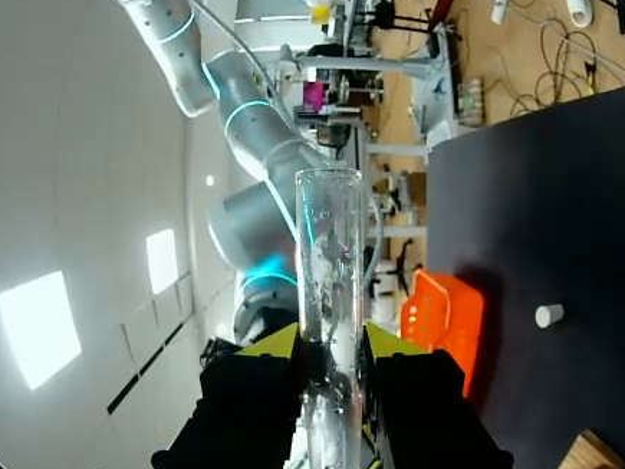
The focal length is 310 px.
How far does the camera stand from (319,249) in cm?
9.3

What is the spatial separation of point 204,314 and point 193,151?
2.177 m

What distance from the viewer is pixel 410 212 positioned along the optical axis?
87.88 inches

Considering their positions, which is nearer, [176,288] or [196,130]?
[176,288]

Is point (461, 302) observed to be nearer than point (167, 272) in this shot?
Yes

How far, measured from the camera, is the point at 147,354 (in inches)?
97.46

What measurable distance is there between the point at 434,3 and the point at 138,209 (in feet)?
10.593

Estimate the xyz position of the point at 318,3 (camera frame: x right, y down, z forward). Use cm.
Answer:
(3.2, -300.9, 316.8)

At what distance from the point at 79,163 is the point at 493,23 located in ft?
9.167

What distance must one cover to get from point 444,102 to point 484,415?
1.964 m

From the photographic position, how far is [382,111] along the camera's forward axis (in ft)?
12.580

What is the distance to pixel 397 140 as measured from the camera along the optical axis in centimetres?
332.4

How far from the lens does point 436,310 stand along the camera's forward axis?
517 millimetres

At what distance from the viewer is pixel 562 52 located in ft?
2.459

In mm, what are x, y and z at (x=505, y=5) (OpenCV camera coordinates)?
(985, -1171, 999)

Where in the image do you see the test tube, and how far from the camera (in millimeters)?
(329,269), 94 millimeters

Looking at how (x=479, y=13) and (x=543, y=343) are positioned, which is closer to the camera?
(x=543, y=343)

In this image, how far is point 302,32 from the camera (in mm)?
4830
